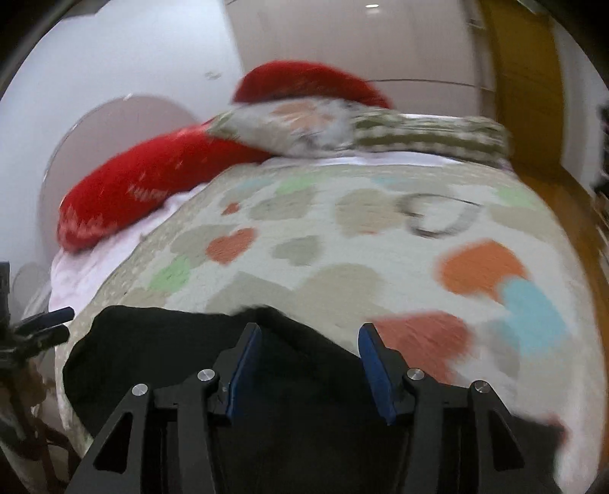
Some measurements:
If you stretched a string from pixel (344, 450) straight to pixel (477, 375), how long would it be? Use centimetres. Tell me briefly.
Close to 12cm.
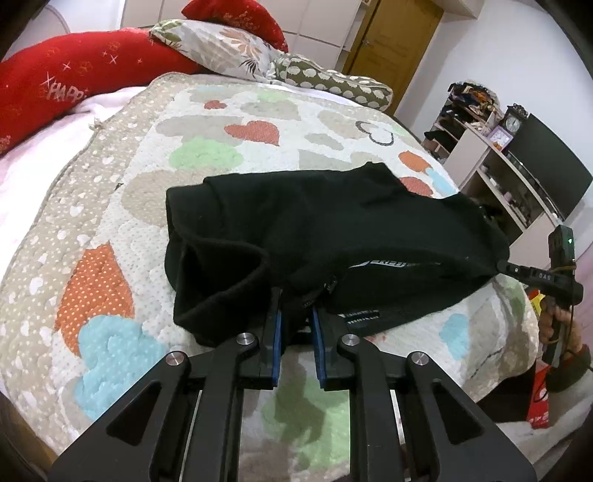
If you stretched a string from pixel (153, 129) straight to pixel (440, 143), how long would it be? Use centimetres. Tell me briefly.
Close to 242cm.
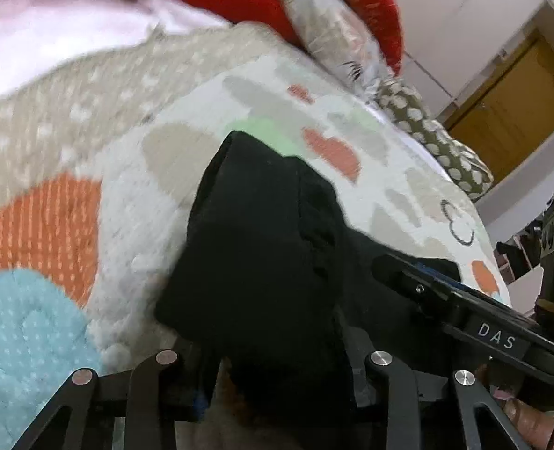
If you stretched a string from pixel (193, 433) straight to pixel (497, 388), how long would it be? Use centimetres. Tell me briefly.
Close to 17cm.
